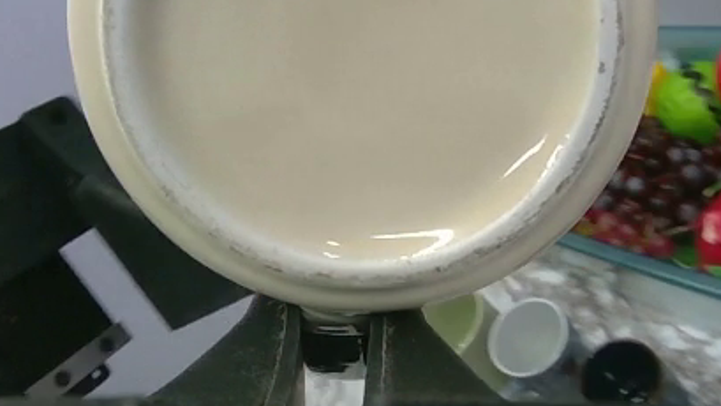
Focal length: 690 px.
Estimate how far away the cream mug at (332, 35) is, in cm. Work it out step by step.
Real size ≈ 8.4 cm
Edges: (69, 35), (654, 35)
Apparent size = 654 - 69 = 585 px
Distance = focal length × real size / apparent size = 690 × 8.4 / 585 = 9.9 cm
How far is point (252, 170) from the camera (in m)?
0.102
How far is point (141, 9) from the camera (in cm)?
9.7
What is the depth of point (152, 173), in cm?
9.9
